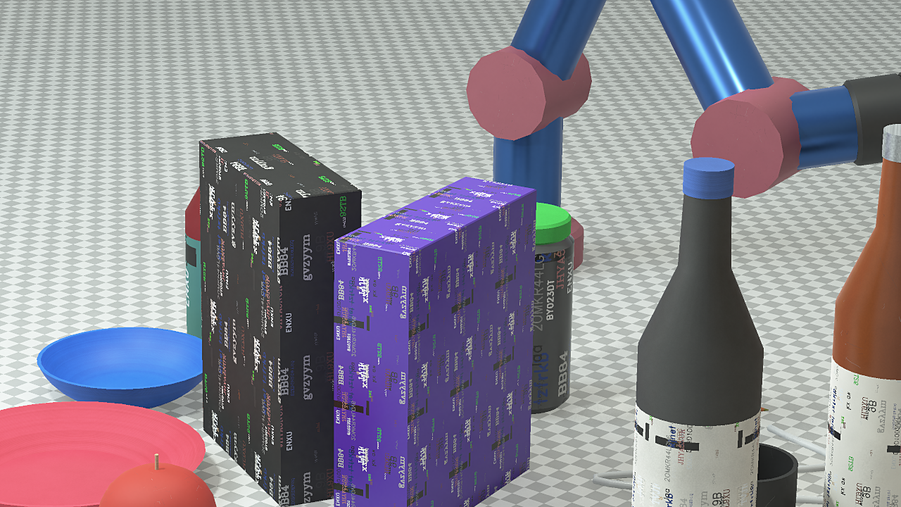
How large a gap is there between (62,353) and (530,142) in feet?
1.53

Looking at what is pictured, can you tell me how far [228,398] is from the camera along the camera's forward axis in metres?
1.96

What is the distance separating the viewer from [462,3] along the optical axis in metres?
3.35

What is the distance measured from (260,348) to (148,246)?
564 mm

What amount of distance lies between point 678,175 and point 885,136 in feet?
3.16

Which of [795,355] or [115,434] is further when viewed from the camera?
[795,355]

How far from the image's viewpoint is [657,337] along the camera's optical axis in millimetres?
1637

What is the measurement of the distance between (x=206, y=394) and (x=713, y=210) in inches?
20.57

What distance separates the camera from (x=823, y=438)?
2.02 metres

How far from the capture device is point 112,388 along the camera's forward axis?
2006 mm

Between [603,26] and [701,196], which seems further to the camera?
[603,26]

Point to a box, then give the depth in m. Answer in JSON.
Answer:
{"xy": [435, 349], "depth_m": 1.799}

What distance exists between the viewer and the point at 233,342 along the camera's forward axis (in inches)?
76.01

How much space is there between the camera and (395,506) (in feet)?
5.93

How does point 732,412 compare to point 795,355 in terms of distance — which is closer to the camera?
point 732,412

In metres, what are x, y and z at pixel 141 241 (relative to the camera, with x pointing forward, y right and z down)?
(2.439, -0.274, -0.011)

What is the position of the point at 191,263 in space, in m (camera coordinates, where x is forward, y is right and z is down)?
(2.138, -0.202, 0.008)

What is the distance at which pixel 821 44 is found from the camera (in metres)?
3.17
